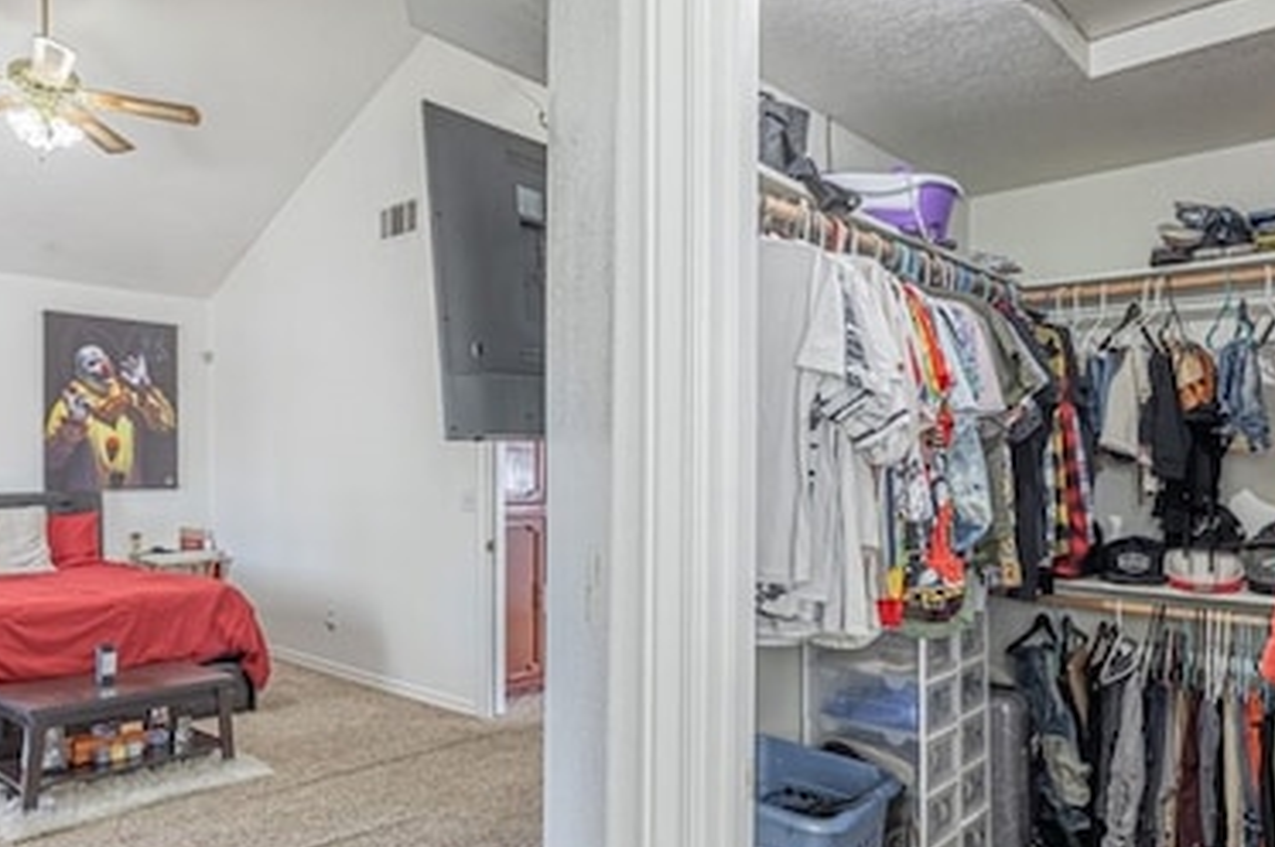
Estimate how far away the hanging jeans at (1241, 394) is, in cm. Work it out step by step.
Edge pixels: (1236, 337), (1250, 451)
Real size ≈ 34.4 cm
Apparent size = sqrt((1250 - 1236)^2 + (451 - 337)^2) = 115 px
Focal length ≈ 940 px
Distance = focal length * real size / apparent size = 940 * 34.4 / 115 = 281.2 cm
